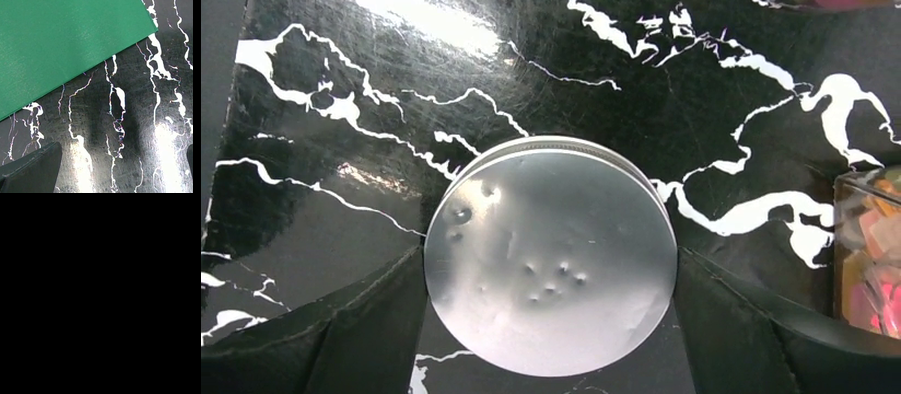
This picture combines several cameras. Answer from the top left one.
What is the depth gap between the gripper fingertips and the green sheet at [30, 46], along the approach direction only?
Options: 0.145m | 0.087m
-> 0.145m
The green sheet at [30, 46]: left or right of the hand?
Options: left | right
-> left
